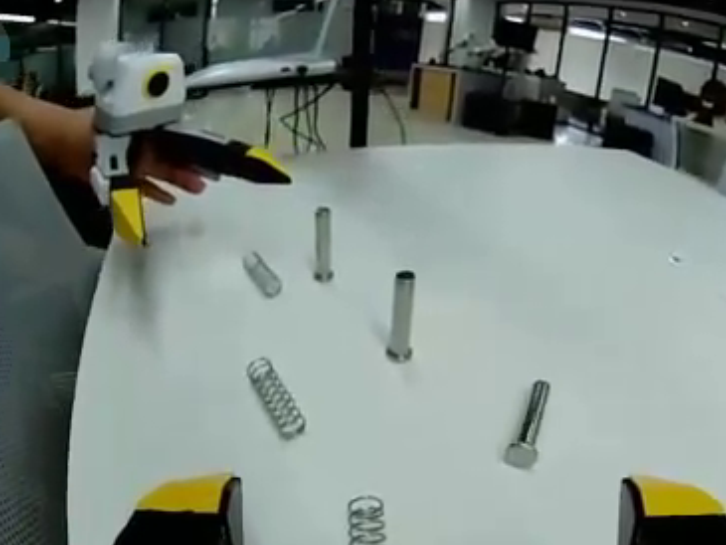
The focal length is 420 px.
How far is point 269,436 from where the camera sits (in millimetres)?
205

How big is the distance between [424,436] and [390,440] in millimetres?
18

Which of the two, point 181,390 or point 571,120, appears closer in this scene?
point 181,390

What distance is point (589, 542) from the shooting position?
0.14m

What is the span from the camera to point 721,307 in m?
0.31

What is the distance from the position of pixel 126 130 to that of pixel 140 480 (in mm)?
252

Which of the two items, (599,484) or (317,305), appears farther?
(317,305)

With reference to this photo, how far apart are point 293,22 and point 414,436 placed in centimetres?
568.4

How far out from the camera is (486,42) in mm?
4907

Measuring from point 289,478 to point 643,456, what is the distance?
0.19 metres

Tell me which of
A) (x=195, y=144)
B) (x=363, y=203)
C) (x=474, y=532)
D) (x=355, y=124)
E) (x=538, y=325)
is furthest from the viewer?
(x=355, y=124)

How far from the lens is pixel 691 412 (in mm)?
202

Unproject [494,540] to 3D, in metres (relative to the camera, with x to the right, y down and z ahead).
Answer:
(0.054, 0.116, 0.150)

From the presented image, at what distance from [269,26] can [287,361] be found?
5689 mm

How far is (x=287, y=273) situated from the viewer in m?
0.35

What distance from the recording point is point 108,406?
0.22 meters

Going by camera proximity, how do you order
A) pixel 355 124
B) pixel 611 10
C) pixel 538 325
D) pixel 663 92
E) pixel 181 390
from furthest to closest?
pixel 611 10, pixel 663 92, pixel 355 124, pixel 538 325, pixel 181 390

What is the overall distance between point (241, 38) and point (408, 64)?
2278 mm

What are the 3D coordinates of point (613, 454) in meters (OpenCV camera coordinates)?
(0.134, 0.098, 0.184)

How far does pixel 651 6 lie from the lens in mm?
3582

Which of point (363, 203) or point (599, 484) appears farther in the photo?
point (363, 203)

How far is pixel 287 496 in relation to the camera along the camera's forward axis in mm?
173

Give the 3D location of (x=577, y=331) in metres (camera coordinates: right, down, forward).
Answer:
(0.160, 0.043, 0.284)
